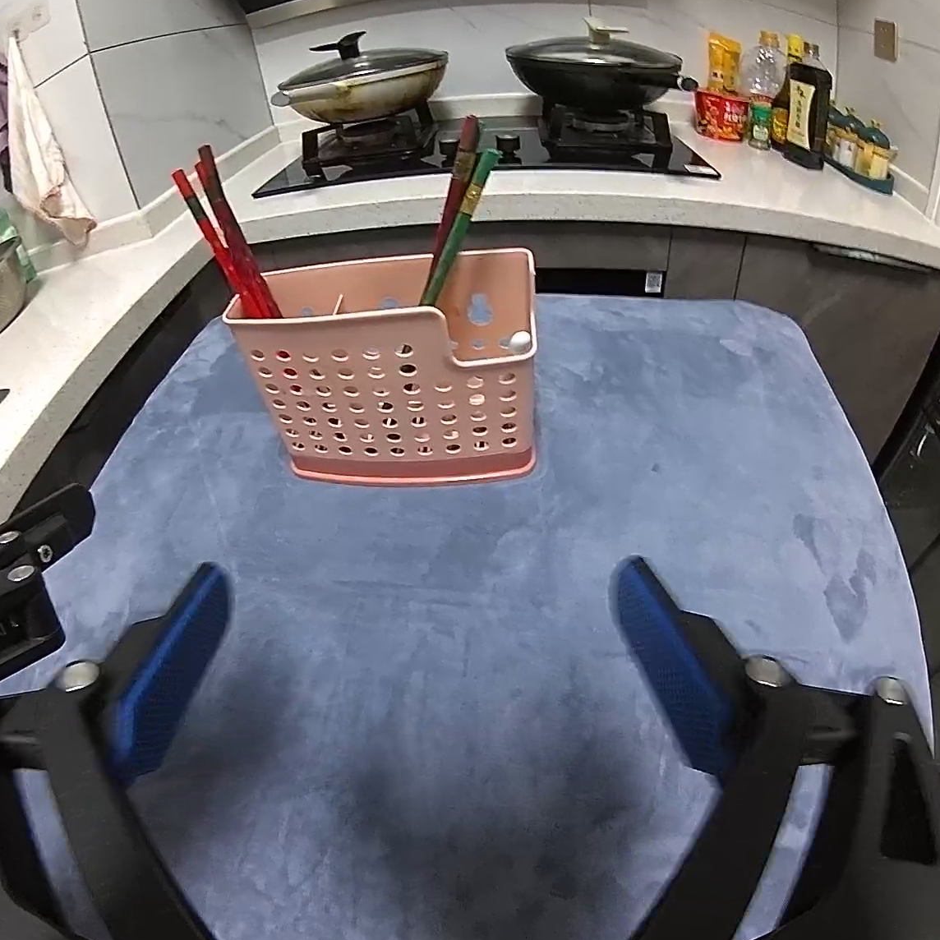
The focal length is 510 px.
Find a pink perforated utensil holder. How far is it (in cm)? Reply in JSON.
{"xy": [396, 389], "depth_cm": 30.3}
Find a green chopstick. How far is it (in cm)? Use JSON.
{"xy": [463, 216], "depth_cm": 25.8}
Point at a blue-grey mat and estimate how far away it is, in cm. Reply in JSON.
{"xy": [421, 658], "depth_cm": 27.5}
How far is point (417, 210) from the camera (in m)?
0.644
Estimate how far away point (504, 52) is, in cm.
89.8
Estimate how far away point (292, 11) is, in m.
0.828
